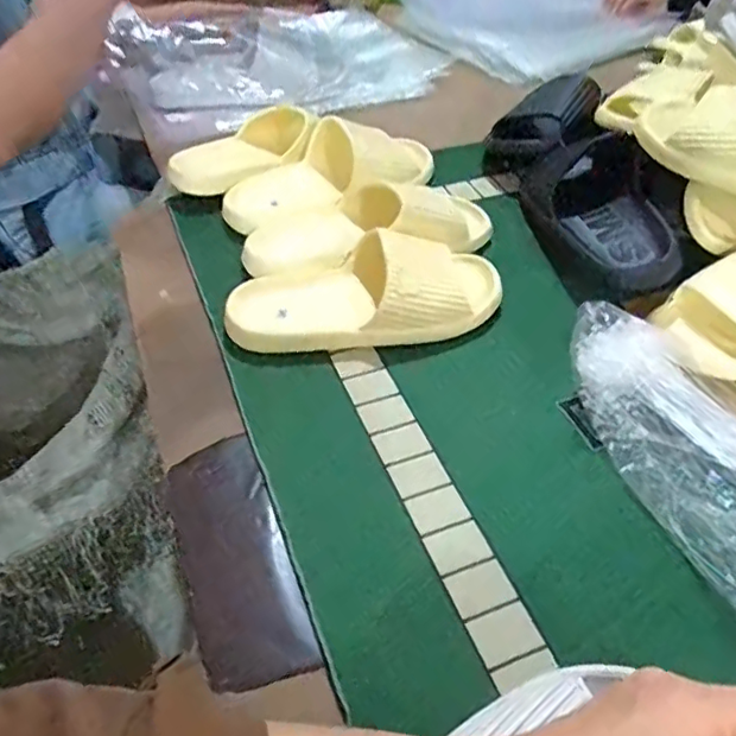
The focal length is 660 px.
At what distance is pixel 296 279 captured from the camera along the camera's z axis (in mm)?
599

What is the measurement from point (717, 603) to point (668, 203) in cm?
37.0

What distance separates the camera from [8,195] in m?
0.874

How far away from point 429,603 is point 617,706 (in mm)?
146

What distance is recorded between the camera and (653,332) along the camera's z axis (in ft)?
1.707

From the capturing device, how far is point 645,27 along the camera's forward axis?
119.3 cm

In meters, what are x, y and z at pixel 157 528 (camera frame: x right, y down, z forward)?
(-0.241, 0.184, 0.762)

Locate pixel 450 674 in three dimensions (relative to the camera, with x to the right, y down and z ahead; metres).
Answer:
(0.047, 0.175, 0.379)

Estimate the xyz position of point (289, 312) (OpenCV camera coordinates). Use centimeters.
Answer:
(-7.0, -4.9, 58.8)

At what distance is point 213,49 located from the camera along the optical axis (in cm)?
100.7

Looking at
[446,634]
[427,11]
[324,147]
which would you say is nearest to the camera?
[446,634]

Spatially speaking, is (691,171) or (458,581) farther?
(691,171)

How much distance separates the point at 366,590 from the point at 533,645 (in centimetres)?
10.6

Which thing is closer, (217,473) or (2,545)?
(217,473)

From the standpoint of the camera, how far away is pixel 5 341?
849 mm

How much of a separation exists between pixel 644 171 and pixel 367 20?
75.1cm

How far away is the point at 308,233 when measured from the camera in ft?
2.234

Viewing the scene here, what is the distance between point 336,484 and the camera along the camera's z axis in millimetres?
472

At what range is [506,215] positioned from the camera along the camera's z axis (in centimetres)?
73.7

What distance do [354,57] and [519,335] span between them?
0.608 metres

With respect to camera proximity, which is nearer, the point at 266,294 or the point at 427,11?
the point at 266,294

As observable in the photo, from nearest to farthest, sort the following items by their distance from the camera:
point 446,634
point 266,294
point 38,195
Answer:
point 446,634 → point 266,294 → point 38,195

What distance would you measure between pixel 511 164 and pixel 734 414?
419mm
